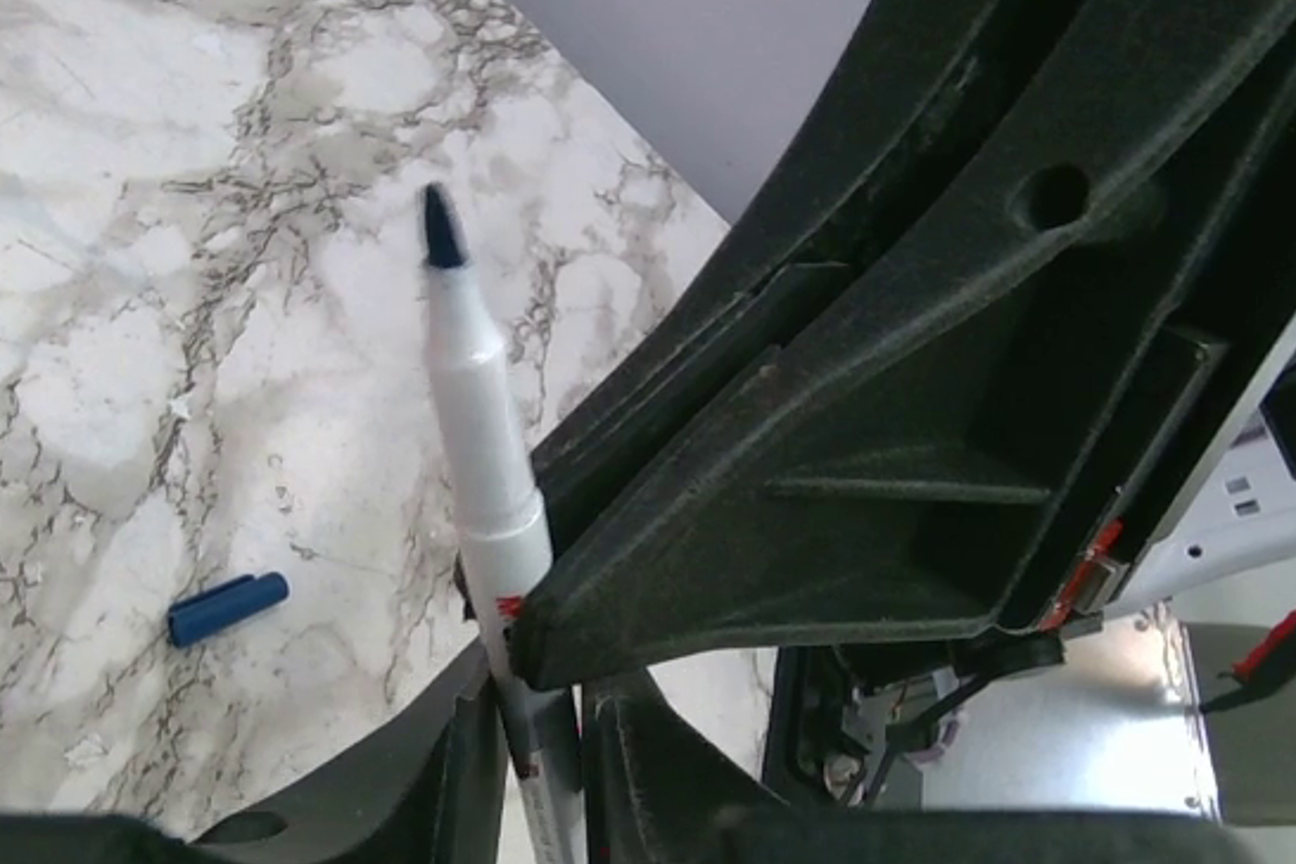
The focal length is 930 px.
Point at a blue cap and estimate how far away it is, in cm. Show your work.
Pixel: (229, 608)
Edge pixels: (167, 630), (288, 581)
Size in the image = sqrt((288 - 167)^2 + (630 - 581)^2) = 131 px
Real size: about 4.2 cm
Distance = focal length * real size / size in the image = 930 * 4.2 / 131 = 29.8 cm
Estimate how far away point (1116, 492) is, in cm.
13.0
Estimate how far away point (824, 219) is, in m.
0.12
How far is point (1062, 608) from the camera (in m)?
0.14
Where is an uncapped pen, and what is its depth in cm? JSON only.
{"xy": [475, 407], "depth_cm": 9.0}
